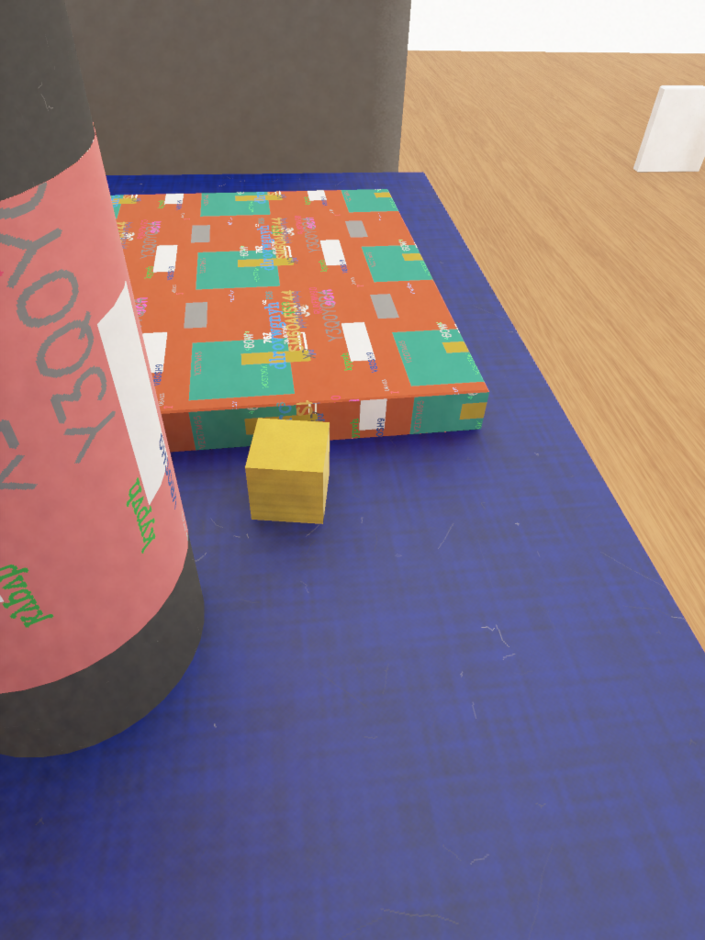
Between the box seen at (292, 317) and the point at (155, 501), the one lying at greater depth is the box seen at (292, 317).
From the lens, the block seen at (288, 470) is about 9.2 inches away.
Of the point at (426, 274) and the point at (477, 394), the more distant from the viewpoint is the point at (426, 274).
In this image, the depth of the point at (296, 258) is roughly 14.7 inches.
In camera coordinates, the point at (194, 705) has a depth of 7.8 inches.
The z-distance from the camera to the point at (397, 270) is 14.4 inches.
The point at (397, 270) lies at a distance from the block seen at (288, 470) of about 7.2 inches.
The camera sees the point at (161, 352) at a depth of 11.7 inches.
